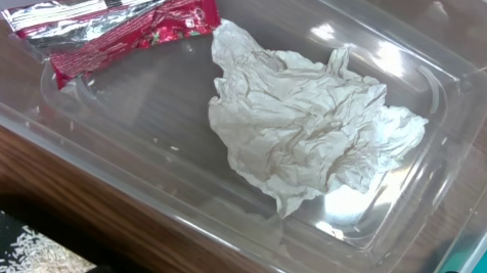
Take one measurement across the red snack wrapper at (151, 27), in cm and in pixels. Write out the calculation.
Actual size ≈ 12.3 cm
Endpoints: (32, 49), (218, 15)
Size in the image = √((218 − 32)² + (49 − 15)²) = 189 px
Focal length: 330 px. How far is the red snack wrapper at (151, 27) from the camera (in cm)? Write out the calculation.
Distance = focal length × actual size / size in the image = 330 × 12.3 / 189 = 21.5 cm
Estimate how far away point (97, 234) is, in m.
0.284
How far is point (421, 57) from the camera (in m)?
0.264
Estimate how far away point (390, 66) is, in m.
0.266
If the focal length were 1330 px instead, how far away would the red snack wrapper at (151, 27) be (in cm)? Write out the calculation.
Distance = focal length × actual size / size in the image = 1330 × 12.3 / 189 = 86.6 cm
